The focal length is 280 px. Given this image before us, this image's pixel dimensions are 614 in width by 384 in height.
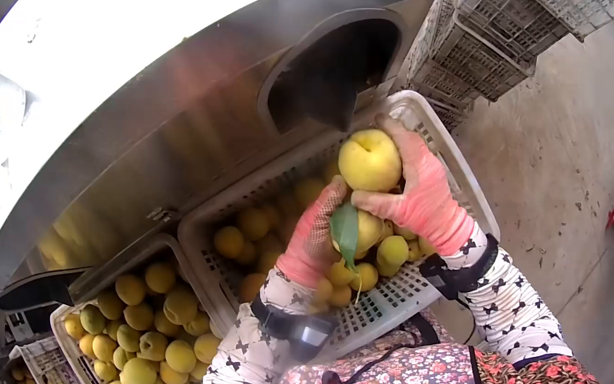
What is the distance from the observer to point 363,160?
0.292 metres

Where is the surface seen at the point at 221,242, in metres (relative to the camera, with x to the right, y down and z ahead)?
(-0.181, 0.105, 0.578)

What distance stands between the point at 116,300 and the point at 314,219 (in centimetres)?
56.1

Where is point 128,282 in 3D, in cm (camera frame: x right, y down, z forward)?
(-39.2, 19.4, 51.0)

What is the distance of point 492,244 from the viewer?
296 millimetres

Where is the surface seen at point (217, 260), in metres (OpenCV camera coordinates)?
(-0.188, 0.144, 0.566)

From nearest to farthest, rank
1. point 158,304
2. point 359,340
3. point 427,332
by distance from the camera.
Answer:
point 427,332
point 359,340
point 158,304

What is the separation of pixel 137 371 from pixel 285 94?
64.6cm

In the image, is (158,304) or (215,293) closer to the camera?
(215,293)

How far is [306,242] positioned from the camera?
1.069 feet

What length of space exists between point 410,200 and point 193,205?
0.355 m

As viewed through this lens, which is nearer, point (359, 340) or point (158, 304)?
point (359, 340)

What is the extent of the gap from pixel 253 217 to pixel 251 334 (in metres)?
0.361

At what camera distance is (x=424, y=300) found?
44.7 centimetres

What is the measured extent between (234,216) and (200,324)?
0.256 meters

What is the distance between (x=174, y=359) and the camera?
0.483m

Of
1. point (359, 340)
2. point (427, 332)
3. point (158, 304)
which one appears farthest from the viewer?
point (158, 304)

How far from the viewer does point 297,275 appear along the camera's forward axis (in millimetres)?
331

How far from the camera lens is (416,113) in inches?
21.11

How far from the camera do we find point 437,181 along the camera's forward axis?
281 millimetres

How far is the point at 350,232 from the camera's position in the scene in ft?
1.017

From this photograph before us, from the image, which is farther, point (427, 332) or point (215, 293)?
point (215, 293)

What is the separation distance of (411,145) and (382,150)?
0.112 feet
